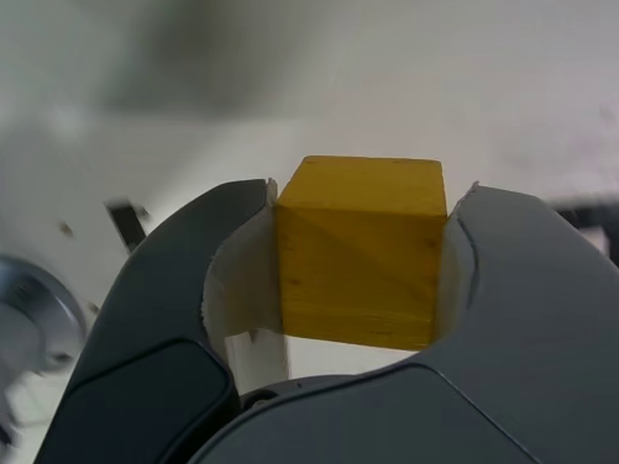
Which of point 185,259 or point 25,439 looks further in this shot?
point 25,439

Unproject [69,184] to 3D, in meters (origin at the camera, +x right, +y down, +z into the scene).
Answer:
(-0.152, -0.030, 0.297)

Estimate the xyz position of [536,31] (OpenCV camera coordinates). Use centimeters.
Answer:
(9.4, -8.4, 20.5)

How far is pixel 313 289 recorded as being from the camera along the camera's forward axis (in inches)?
4.55

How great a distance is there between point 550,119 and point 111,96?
222 millimetres

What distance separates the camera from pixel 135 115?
10.36 inches

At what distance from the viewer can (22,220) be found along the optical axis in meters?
0.320

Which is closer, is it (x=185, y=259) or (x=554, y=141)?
(x=185, y=259)

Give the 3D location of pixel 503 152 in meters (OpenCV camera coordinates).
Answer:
(0.091, -0.037, 0.231)

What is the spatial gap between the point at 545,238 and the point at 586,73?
0.162 meters

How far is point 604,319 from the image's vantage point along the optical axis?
0.068 m

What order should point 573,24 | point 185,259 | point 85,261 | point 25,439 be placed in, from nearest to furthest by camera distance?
1. point 185,259
2. point 573,24
3. point 85,261
4. point 25,439

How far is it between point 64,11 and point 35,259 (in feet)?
0.586

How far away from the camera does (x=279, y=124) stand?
0.814 feet

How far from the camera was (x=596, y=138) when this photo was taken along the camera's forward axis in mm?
220

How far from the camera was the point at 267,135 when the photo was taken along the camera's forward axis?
25.2 centimetres

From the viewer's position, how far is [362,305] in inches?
4.51

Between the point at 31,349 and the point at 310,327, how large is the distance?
303mm

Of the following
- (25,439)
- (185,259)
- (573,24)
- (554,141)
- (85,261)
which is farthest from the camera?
(25,439)

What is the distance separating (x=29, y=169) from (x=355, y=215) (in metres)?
0.274

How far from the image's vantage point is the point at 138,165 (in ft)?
0.914

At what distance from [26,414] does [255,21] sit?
0.421m
